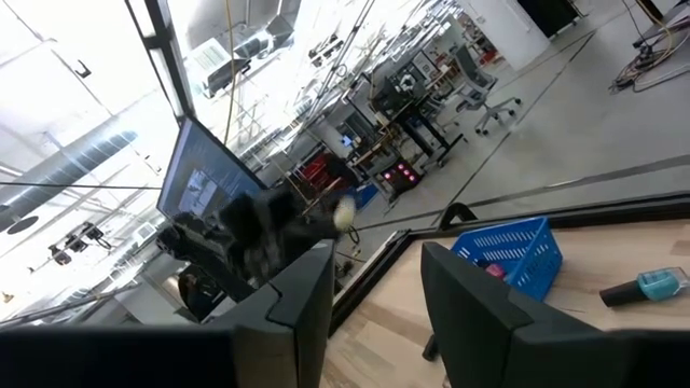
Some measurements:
If the end effector travels 29cm straight along where it's pointed, does it stop short of the black cap?
=> no
How far is the fingertip position from the blue basket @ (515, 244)? (in cm)
=> 42.3
Say whether the arm needs to shift left or right to align with the black cap.
=> right
